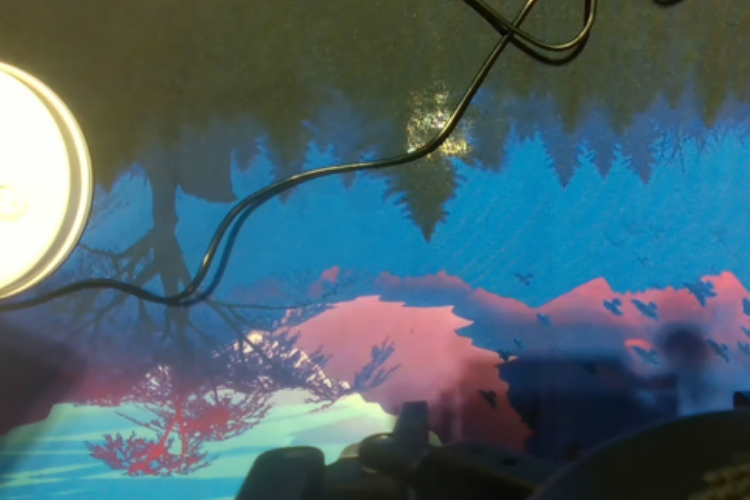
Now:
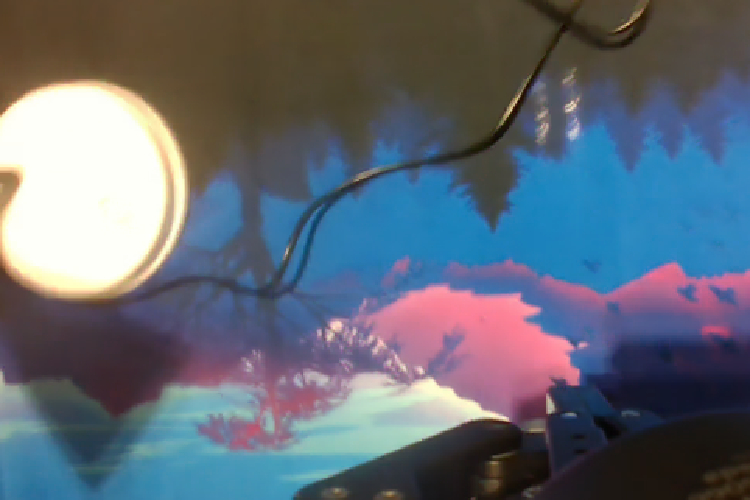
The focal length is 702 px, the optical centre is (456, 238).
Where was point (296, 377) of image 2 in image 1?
[208, 394]
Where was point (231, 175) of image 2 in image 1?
[143, 170]
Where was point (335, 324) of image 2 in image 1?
[254, 336]
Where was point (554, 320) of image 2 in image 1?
[485, 333]
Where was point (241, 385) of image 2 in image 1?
[145, 403]
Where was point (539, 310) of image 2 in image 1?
[470, 323]
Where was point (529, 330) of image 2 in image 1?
[460, 343]
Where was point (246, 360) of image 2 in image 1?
[151, 376]
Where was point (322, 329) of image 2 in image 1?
[240, 341]
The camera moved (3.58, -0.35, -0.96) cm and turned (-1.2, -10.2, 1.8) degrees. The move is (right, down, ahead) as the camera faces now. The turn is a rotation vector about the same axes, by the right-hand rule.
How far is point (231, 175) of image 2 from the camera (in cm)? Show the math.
In image 1: (143, 170)
Lens distortion: small
With the camera's turn undone = (143, 170) rotated by (1.2, 10.2, -1.8) degrees = (281, 167)
Parallax in x = 281 - 231 = 50 px
Pixels from centre = 281 - 456 = -175 px
Depth = (focal length * move right - pixels from centre * move ahead) / parallax = (702 * 3.58 - (-175) * (-0.96)) / 50 = (2513.16 - 168) / 50 = 2345.16 / 50 = 46.9 cm
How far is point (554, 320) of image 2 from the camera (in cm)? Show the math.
In image 1: (485, 333)
Lens distortion: small
With the camera's turn undone = (485, 333) rotated by (1.2, 10.2, -1.8) degrees = (615, 317)
Parallax in x = 615 - 554 = 61 px
Pixels from centre = 615 - 456 = 159 px
Depth = (focal length * move right - pixels from centre * move ahead) / parallax = (702 * 3.58 - 159 * (-0.96)) / 61 = (2513.16 - (-152.64)) / 61 = 2665.8 / 61 = 43.7 cm
